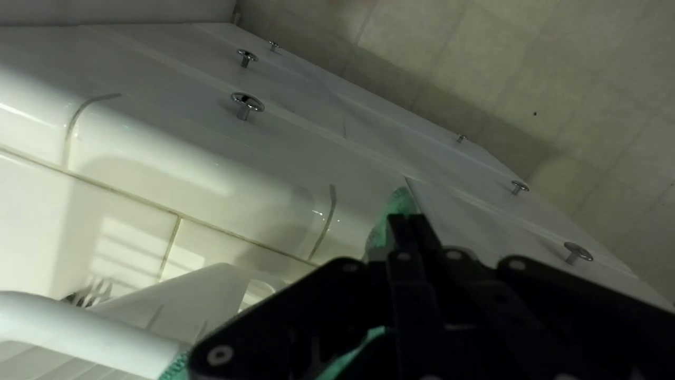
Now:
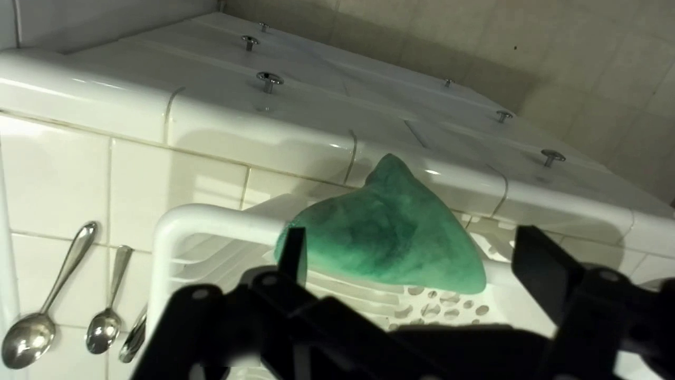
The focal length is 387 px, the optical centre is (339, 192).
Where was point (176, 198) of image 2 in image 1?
[71, 245]
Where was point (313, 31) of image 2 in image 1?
[327, 61]
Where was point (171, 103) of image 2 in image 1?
[80, 113]
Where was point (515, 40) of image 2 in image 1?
[536, 106]
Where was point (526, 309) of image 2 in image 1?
out of view
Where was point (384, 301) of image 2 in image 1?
out of view
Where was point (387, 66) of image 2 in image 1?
[399, 110]
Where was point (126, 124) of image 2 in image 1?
[10, 131]
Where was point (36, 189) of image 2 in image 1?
out of view
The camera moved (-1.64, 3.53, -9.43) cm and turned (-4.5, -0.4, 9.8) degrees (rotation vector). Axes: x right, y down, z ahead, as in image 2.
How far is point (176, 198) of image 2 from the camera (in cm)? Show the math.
Same point in image 1: (71, 245)
Lens distortion: small
With the camera's turn undone = (71, 245) rotated by (4.5, 0.4, -9.8) degrees = (88, 258)
Disparity in x = 88 - 176 = -88 px
Pixels from centre = 88 - 339 = -251 px
Depth = (focal length * move right - pixels from centre * move ahead) / disparity = (387 * (-1.64) - (-251) * (-9.43)) / (-88) = (-634.68 - 2366.93) / (-88) = -3001.61 / (-88) = 34.1 cm
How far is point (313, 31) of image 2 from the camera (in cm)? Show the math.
Same point in image 1: (327, 61)
Lens distortion: small
With the camera's turn undone = (327, 61) rotated by (4.5, 0.4, -9.8) degrees = (304, 30)
Disparity in x = 304 - 313 = -9 px, too small to triangulate
Depth: about 116.1 cm
